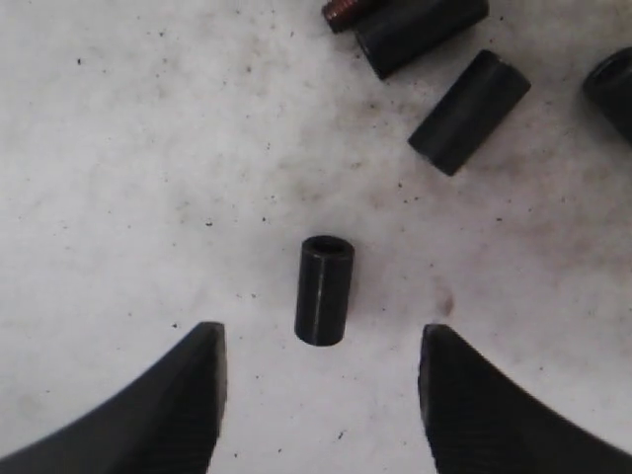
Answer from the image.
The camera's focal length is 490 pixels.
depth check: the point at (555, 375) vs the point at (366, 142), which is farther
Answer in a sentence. Of the point at (555, 375) and the point at (366, 142), the more distant from the viewpoint is the point at (555, 375).
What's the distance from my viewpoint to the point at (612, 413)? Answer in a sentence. The distance from the camera to the point at (612, 413) is 190 mm.
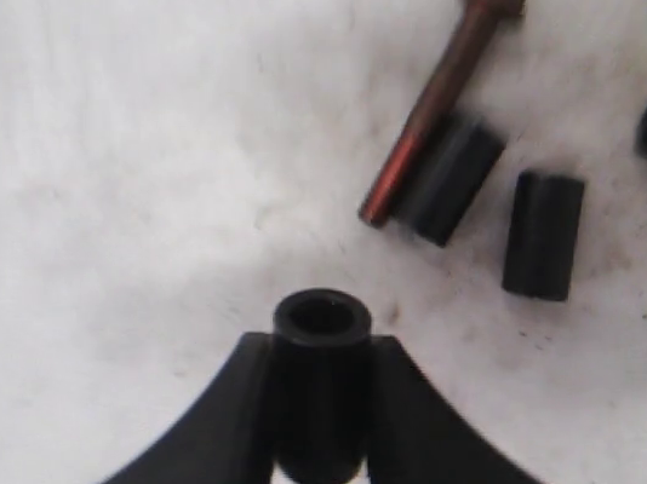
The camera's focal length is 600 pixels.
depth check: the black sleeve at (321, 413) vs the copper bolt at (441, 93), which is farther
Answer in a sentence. Of the black sleeve at (321, 413) and the copper bolt at (441, 93), the more distant from the viewpoint is the copper bolt.
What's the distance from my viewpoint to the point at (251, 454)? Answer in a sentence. The distance from the camera to the point at (251, 454) is 81 mm.
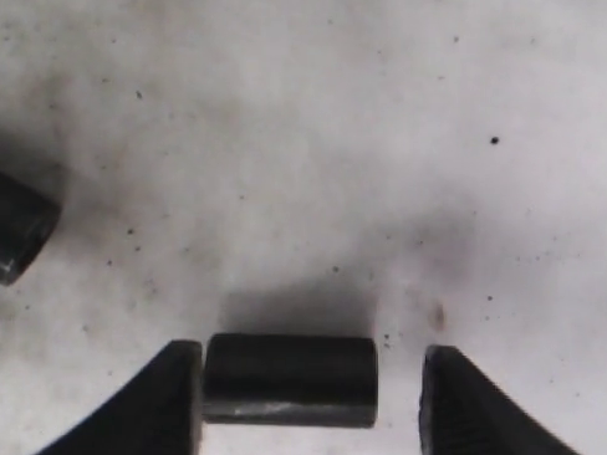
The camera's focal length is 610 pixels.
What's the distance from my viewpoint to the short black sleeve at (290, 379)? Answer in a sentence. The distance from the camera to the short black sleeve at (290, 379) is 121 mm.
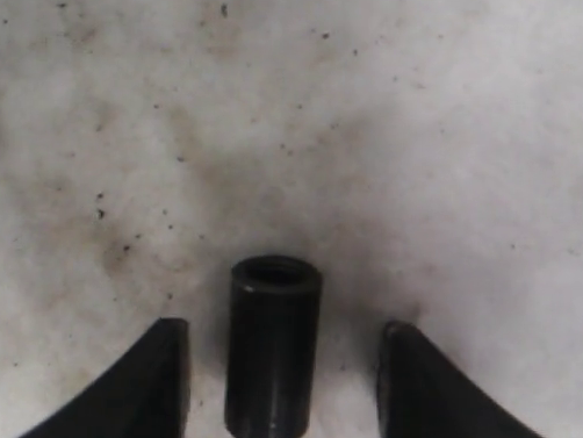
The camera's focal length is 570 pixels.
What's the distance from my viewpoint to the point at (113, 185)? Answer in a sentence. The distance from the camera to the point at (113, 185) is 121 mm.
